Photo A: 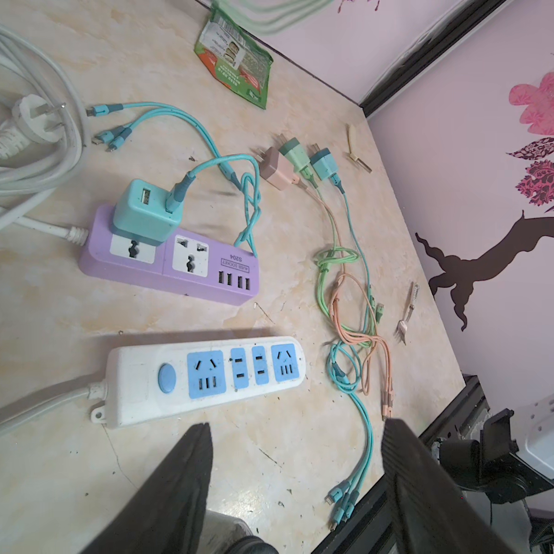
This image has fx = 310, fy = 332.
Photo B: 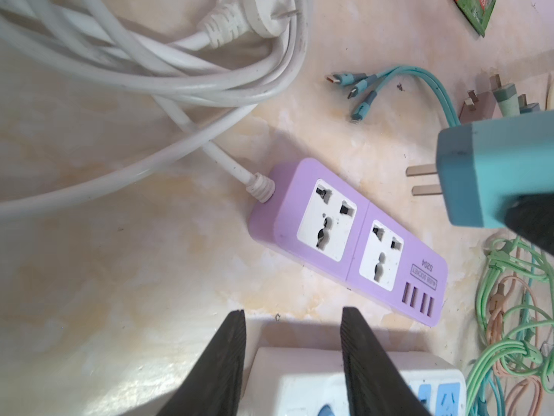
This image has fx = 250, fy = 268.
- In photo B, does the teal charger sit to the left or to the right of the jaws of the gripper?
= right
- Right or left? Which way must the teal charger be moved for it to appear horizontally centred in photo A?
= right
